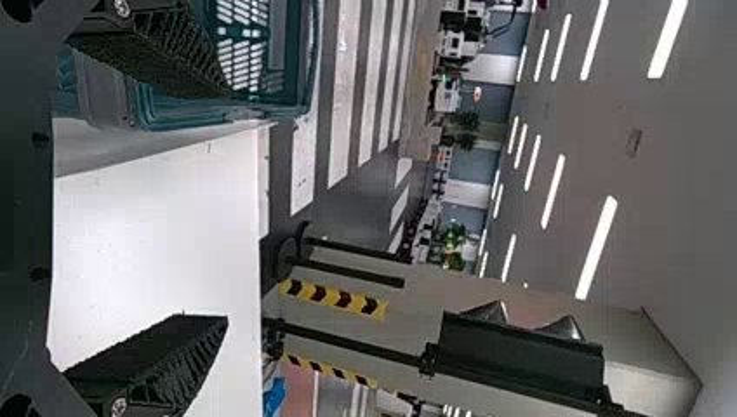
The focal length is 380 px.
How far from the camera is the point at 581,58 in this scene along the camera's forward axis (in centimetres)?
594.4

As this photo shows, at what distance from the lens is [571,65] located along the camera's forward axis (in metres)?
6.603

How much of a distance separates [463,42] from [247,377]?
925.7 cm

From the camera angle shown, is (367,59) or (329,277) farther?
(367,59)

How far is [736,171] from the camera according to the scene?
7.290 ft

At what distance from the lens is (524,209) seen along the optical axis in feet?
27.441

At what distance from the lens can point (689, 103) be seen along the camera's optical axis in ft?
9.224

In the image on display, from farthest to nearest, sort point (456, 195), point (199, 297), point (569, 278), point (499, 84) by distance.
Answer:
point (456, 195) > point (499, 84) > point (569, 278) > point (199, 297)

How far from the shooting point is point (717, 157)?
240.0cm

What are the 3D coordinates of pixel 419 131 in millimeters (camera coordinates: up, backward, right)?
(1468, -7314, 990)

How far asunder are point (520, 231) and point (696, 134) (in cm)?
579.1

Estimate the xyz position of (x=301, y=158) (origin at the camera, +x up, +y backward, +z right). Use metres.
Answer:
(0.350, -2.759, -0.490)

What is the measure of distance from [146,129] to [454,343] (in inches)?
69.03

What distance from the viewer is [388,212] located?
6.869 metres

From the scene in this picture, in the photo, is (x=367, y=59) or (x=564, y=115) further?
(x=564, y=115)

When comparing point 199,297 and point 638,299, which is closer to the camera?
point 199,297

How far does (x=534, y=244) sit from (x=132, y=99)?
23.936 ft

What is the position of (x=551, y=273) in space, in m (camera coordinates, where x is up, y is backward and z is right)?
(-0.974, -5.458, 2.663)

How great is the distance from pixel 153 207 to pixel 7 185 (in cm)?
40.0

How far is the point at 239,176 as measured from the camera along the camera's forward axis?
0.664 m

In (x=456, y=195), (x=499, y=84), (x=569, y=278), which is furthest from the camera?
(x=456, y=195)

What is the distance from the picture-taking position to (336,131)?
3.369m

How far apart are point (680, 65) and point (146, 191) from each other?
3.972m
